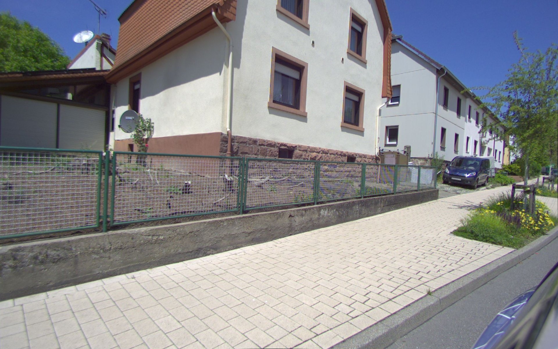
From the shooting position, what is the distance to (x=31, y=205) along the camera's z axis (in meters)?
3.54

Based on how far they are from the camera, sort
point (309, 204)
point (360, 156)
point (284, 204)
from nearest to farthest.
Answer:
point (284, 204)
point (309, 204)
point (360, 156)

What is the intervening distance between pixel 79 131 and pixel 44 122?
1334 millimetres

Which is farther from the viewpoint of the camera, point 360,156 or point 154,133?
point 360,156

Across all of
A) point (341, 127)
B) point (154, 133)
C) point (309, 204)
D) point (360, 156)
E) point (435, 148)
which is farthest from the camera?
point (435, 148)

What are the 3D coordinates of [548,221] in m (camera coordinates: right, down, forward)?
(6.39, 1.13, 6.76)

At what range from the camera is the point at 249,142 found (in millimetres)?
8039

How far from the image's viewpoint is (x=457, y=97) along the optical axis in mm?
22281

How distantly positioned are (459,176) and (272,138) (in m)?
14.7

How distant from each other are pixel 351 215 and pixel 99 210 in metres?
5.21

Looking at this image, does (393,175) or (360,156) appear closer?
(393,175)

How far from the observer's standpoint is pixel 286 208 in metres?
5.47

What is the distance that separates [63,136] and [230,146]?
10305mm

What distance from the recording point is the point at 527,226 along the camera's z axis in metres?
6.46

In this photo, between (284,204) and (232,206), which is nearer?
(232,206)

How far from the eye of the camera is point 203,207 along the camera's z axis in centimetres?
447

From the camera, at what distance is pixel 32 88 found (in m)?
12.4

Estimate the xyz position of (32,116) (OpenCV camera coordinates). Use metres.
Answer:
(-10.40, -2.26, 12.34)

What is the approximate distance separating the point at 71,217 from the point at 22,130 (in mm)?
12526

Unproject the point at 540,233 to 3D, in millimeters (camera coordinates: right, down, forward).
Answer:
(5911, 1344, 6433)

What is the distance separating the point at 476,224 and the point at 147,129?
33.8 ft

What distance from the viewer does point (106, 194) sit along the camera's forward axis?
3710 mm

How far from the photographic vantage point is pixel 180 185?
197 inches
